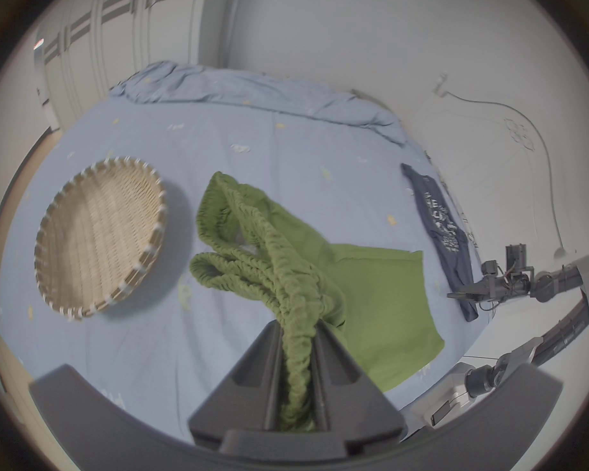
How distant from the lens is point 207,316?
8.35 inches

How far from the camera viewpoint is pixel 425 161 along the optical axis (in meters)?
0.802

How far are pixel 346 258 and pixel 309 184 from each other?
19.6cm

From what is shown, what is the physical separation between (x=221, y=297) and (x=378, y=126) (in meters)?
0.991

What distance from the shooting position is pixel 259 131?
1.432ft

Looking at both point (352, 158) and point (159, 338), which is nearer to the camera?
point (159, 338)

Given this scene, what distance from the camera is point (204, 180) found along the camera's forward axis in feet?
1.019

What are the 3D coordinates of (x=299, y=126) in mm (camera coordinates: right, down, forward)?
(18, -377, 513)

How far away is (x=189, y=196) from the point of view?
285 mm

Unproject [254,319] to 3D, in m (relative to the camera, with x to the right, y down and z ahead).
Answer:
(-0.061, 0.127, 0.230)

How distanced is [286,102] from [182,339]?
0.765 metres

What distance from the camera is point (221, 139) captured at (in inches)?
15.01

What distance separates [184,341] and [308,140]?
1.886 feet

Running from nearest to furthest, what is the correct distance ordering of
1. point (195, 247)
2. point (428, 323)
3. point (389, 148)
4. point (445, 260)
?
point (195, 247), point (428, 323), point (445, 260), point (389, 148)

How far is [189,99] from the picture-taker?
42.7cm

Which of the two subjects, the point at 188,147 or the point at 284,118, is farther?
the point at 284,118

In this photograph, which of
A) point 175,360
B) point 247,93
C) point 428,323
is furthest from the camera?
point 247,93

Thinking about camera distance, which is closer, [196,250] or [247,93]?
[196,250]

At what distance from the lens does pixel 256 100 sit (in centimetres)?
50.5

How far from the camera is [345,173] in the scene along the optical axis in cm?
45.3

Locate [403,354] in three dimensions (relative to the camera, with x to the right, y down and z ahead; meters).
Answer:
(0.207, 0.226, 0.235)

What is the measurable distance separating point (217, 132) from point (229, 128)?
0.137 feet

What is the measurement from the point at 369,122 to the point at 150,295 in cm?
101.2
